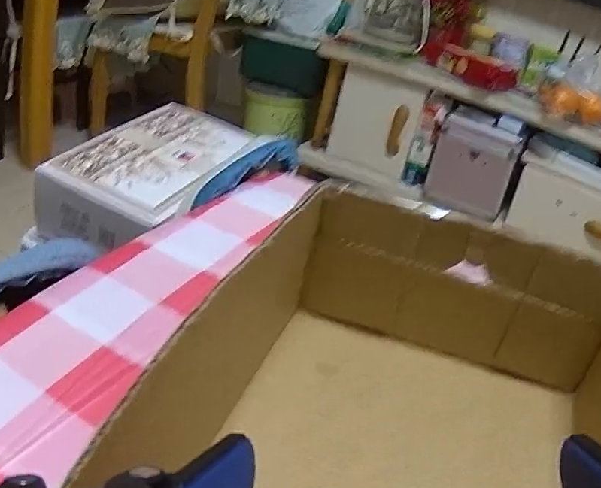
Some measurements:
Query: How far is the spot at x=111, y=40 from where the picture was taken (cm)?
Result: 157.8 centimetres
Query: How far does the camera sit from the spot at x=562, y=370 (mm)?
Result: 339 millimetres
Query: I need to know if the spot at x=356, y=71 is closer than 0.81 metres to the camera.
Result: No
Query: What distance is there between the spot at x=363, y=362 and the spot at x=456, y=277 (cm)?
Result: 8.1 centimetres
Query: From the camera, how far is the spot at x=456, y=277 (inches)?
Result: 13.5 inches
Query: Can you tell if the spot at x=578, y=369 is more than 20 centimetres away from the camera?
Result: Yes
